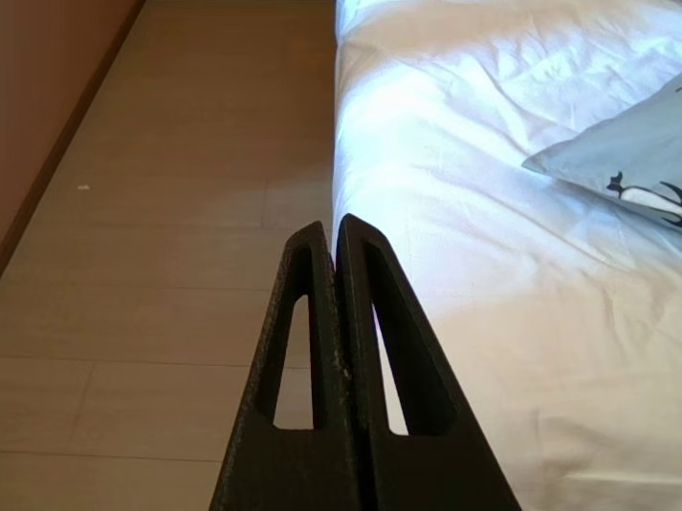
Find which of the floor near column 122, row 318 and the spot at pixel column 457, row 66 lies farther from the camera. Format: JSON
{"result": "floor near column 122, row 318"}
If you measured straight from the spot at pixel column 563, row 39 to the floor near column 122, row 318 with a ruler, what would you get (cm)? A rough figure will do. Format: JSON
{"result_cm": 94}
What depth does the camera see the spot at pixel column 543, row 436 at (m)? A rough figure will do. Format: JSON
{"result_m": 0.46}
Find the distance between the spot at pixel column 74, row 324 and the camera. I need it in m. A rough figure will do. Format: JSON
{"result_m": 1.22}
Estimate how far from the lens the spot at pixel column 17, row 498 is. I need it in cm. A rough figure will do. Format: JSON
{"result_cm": 95}
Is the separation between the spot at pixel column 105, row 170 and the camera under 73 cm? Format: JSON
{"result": false}
